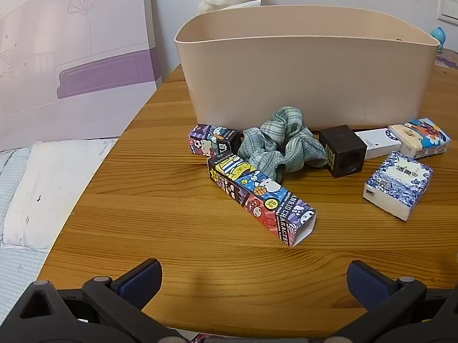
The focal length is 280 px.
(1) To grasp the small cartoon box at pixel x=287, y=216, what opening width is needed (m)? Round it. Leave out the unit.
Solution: 0.03
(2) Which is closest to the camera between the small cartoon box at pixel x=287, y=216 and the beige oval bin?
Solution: small cartoon box
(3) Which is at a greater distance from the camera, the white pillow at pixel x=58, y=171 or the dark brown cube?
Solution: white pillow
